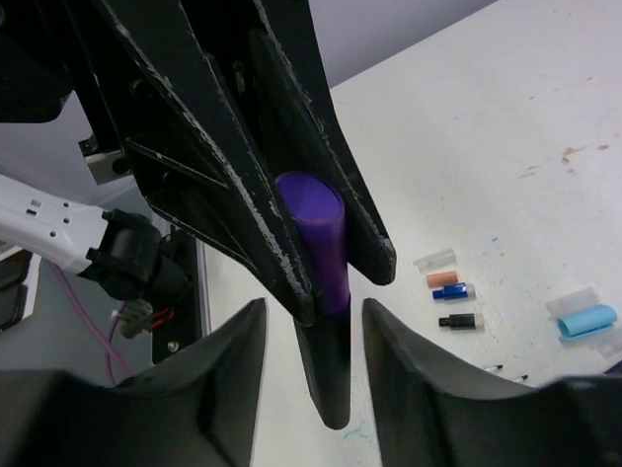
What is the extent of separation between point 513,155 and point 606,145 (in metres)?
0.088

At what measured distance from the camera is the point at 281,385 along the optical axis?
413 millimetres

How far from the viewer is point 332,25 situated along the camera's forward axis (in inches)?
23.30

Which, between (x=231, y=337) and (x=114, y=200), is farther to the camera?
(x=114, y=200)

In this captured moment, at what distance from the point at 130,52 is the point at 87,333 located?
0.597 m

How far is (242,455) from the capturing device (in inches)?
3.50

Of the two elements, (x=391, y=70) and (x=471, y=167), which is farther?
(x=391, y=70)

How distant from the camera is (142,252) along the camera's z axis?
432mm

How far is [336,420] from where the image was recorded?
0.466 ft

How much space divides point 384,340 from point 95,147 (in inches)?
4.17

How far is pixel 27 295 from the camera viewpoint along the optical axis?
0.666 metres

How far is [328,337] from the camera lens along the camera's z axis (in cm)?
10.8

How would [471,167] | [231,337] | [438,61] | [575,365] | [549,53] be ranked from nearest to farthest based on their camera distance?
[231,337], [575,365], [471,167], [549,53], [438,61]

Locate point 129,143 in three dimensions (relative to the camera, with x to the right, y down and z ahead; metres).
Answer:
(-0.052, -0.026, 0.112)

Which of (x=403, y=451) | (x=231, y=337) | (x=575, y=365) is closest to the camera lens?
(x=403, y=451)

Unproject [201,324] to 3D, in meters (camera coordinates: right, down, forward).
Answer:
(-0.137, 0.114, 0.486)

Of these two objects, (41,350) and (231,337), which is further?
(41,350)

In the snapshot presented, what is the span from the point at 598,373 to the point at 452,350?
4.52 inches

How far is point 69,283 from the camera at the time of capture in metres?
0.641

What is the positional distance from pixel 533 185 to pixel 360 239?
39.3 cm

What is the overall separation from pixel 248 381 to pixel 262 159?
55mm

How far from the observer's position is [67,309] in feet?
2.005

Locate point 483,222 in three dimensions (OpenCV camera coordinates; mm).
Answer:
(185, -12, 412)
